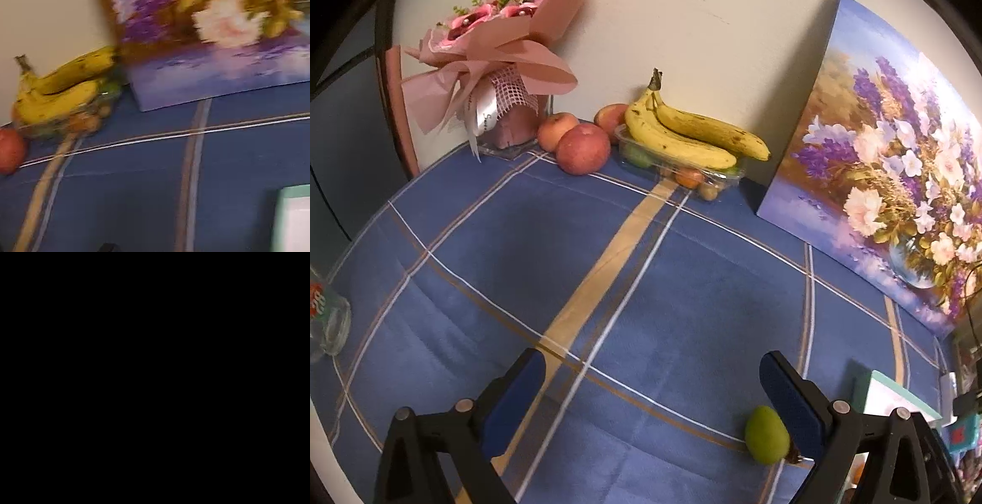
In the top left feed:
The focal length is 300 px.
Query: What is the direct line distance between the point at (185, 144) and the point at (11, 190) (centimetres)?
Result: 30.4 centimetres.
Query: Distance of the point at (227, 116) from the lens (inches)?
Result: 13.6 inches.
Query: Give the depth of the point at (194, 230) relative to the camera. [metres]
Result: 0.247 metres.
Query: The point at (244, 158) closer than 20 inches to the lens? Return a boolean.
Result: True
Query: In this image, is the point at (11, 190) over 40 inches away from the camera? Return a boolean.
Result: False
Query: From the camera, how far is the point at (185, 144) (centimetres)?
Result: 33.5 centimetres.
